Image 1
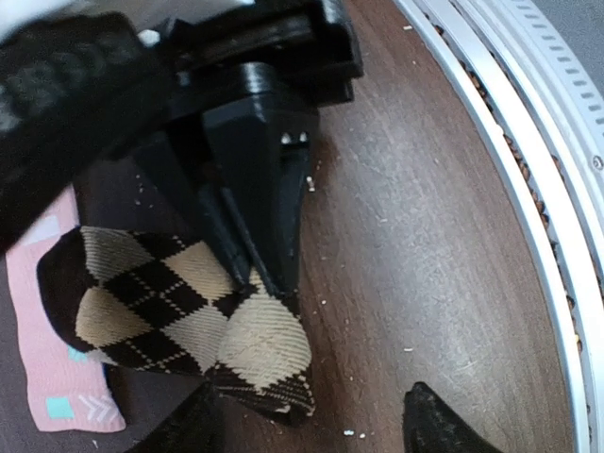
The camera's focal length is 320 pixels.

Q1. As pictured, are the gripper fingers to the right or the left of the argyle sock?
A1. Right.

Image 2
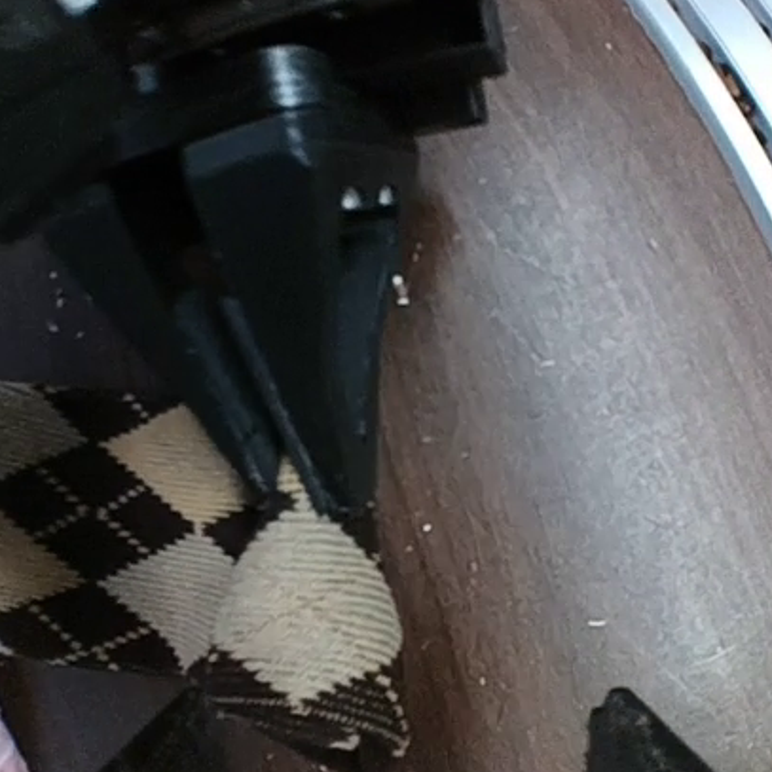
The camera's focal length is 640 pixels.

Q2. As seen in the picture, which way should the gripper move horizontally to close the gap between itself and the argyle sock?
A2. Left.

